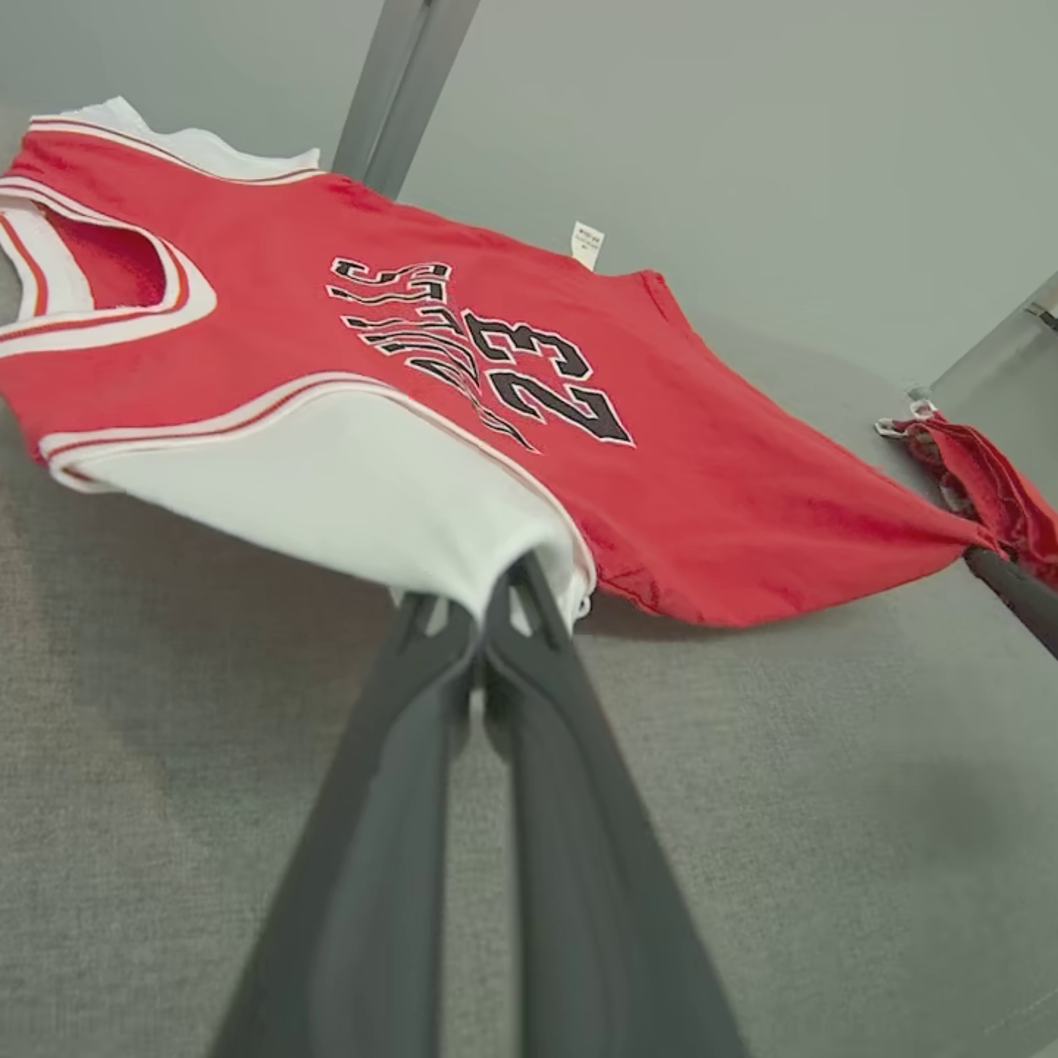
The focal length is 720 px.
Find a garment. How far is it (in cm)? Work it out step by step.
Pixel: (250, 296)
Edge pixels: (19, 271), (968, 546)
Size in pixels = √((968 - 19)² + (546 - 271)²) = 988 px
Physical size ≈ 43.4 cm
Distance = focal length × physical size / size in pixels = 720 × 43.4 / 988 = 31.6 cm
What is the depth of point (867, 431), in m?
0.56
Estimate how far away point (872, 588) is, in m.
0.34
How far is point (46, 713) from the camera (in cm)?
18.4
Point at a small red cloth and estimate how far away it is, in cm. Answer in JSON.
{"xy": [988, 490], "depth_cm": 48.7}
